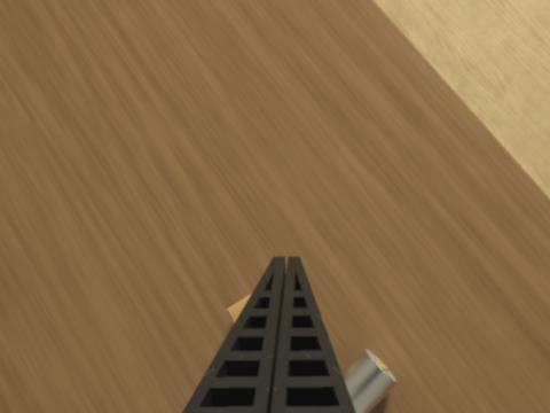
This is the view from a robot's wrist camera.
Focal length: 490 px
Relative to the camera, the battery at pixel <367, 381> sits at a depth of 26 cm.
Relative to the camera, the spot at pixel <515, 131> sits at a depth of 93 cm.
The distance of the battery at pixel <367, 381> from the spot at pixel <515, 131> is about 82 cm.
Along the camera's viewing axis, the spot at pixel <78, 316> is 33 cm out.
